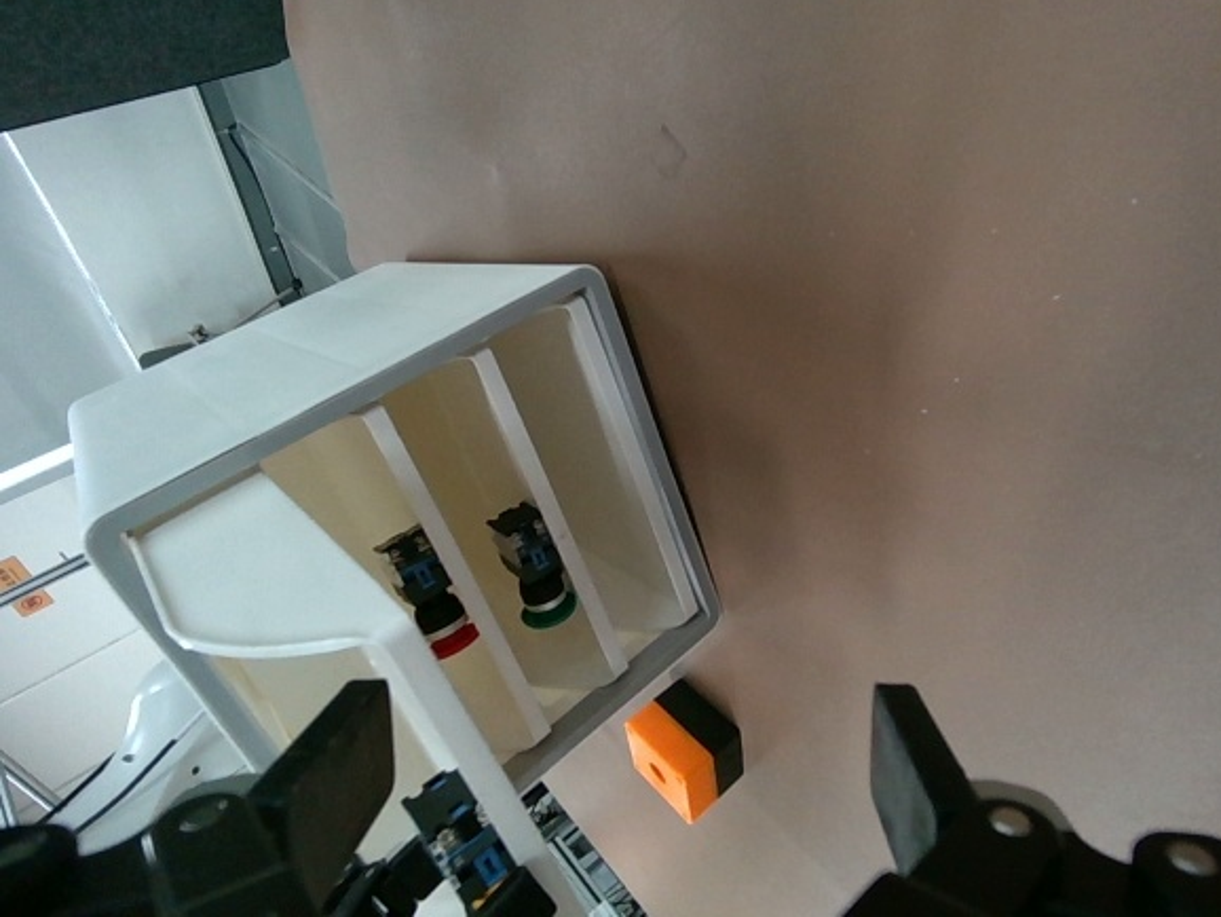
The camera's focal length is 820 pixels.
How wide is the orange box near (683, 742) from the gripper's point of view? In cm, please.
9 centimetres
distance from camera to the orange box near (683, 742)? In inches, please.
27 inches
